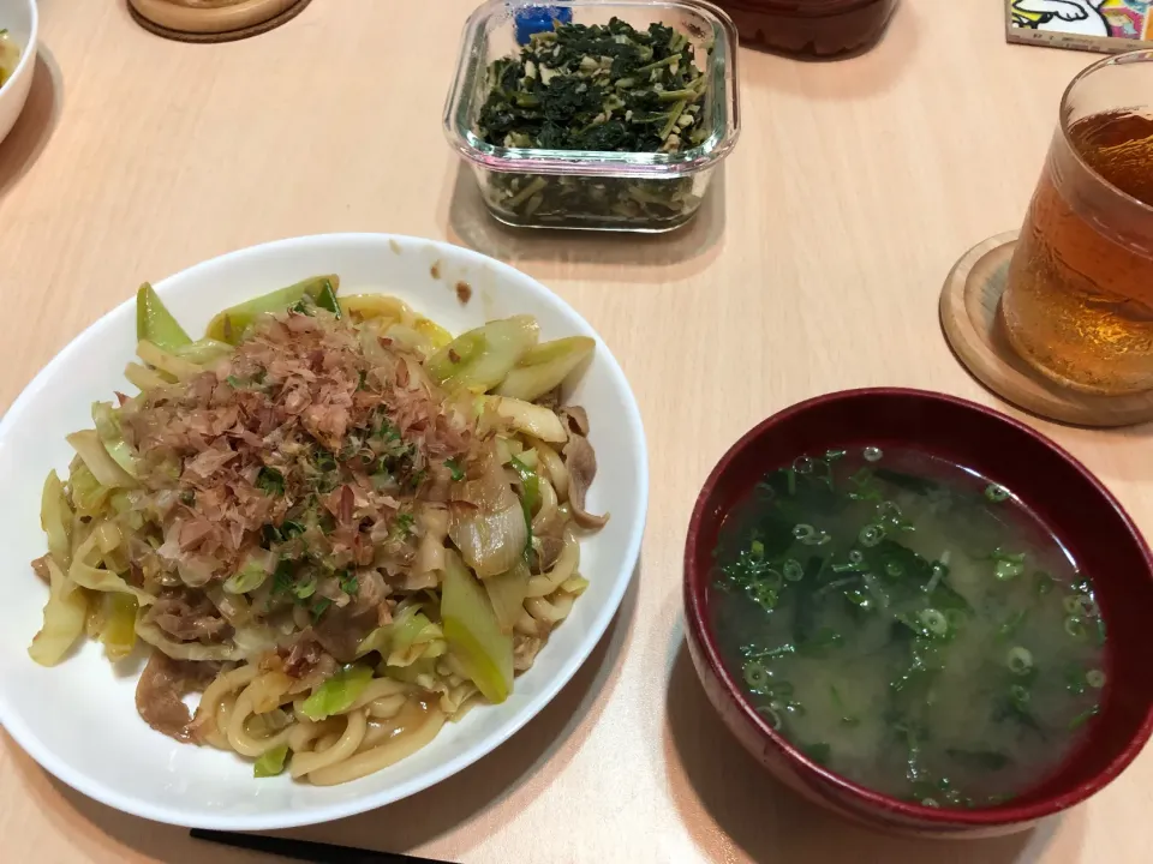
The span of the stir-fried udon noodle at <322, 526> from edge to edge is 19.2 centimetres.
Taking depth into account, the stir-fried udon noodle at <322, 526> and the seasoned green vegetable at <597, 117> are 24.6 centimetres apart.
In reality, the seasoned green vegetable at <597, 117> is 10.2 centimetres wide.
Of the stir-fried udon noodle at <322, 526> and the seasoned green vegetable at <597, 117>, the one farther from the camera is the seasoned green vegetable.
